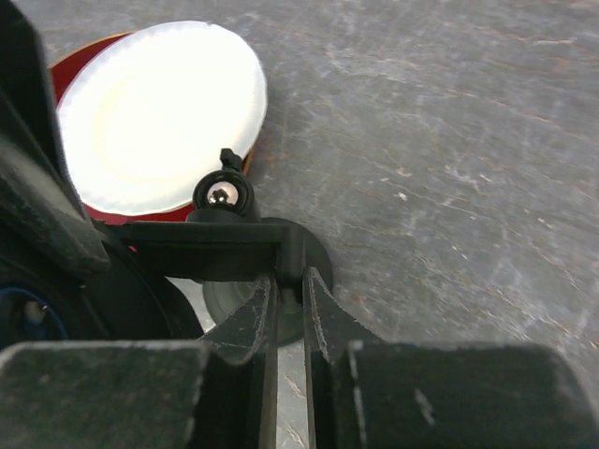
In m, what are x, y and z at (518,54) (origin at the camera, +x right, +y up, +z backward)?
(0.226, 0.174, -0.370)

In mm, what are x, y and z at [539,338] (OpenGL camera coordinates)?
(187, -87, -280)

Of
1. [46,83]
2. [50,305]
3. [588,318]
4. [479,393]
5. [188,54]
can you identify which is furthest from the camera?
[188,54]

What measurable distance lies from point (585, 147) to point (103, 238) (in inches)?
15.39

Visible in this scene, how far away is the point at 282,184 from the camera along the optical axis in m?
0.357

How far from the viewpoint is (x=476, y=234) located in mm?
314

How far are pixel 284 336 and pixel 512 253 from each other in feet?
0.667

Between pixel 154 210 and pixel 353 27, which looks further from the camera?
pixel 353 27

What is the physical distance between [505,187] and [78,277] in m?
0.341

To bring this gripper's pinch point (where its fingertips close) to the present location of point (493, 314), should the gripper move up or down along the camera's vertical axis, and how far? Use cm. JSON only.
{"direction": "down", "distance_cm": 5.1}

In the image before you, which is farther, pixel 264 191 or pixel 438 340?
pixel 264 191

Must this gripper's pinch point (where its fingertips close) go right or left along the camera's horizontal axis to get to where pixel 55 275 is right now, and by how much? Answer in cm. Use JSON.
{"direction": "left", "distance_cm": 5.2}

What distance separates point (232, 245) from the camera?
0.134 meters

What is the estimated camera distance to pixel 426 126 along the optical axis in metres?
0.357

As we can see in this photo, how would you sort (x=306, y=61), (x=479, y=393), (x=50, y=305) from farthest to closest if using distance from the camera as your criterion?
1. (x=306, y=61)
2. (x=50, y=305)
3. (x=479, y=393)

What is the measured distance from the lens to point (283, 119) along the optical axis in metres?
0.384

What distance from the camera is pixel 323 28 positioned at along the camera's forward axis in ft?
1.377

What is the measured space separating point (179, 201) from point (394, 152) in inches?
8.03

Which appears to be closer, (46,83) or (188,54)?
(46,83)

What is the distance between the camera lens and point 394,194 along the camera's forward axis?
0.337 metres

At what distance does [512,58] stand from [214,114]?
0.307m

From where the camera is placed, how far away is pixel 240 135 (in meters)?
0.313

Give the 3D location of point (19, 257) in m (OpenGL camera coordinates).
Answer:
(-0.057, -0.007, -0.074)

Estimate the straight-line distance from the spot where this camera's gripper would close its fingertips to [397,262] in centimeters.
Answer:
18.8

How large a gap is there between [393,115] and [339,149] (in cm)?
6.5

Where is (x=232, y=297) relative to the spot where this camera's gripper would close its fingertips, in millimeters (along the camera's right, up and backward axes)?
(-54, -41, -164)

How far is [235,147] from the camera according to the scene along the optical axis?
1.011 feet
